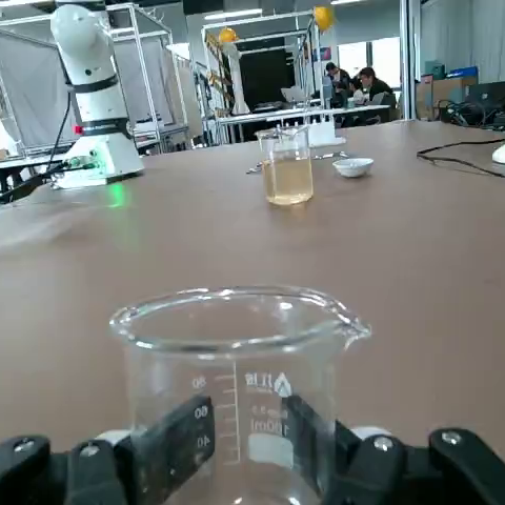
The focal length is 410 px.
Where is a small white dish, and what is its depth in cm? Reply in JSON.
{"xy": [351, 167], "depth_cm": 66.8}
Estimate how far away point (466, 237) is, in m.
0.371
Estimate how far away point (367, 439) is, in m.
0.106
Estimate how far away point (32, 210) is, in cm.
78.8
